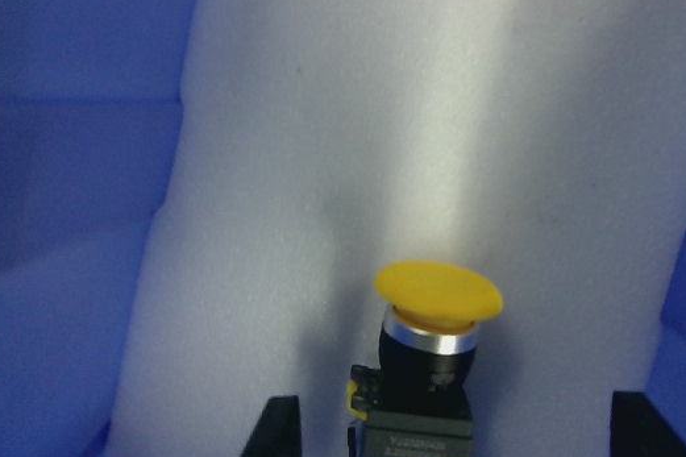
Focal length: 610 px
The gripper's remaining advance to be level with the yellow-capped push button near (x=432, y=368) is 0.019 m.
The up/down offset of the yellow-capped push button near (x=432, y=368) from the tool axis, in the gripper's own frame, is 0.006 m up.
